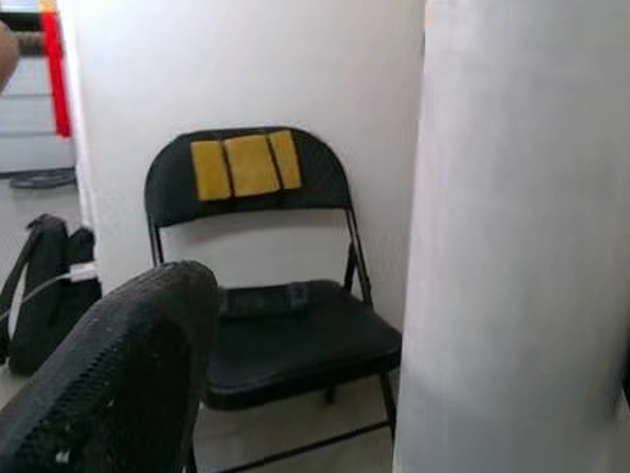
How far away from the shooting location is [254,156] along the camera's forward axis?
1.125 meters

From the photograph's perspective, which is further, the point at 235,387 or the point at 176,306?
the point at 235,387

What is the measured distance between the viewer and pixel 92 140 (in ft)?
3.533

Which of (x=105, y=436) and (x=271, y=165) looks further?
(x=271, y=165)

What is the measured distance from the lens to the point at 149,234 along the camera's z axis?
1099mm

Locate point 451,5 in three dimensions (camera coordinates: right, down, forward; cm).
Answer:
(1.7, -2.8, 6.8)

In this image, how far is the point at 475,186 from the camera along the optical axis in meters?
0.071

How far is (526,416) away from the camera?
2.97 inches

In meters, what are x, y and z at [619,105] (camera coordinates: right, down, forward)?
(0.035, -0.015, 0.064)

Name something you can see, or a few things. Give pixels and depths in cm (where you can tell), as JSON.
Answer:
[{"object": "folding chair", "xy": [270, 300]}, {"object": "leg", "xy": [544, 212], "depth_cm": 6.7}]

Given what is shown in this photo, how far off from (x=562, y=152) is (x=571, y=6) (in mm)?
16

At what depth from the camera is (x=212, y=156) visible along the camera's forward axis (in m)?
1.108

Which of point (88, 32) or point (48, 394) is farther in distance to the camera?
point (88, 32)

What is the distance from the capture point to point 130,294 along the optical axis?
84 mm

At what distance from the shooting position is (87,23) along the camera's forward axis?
1.014m

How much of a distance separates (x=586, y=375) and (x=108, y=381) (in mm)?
58

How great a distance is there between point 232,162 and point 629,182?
3.521ft

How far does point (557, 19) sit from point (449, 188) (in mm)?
24
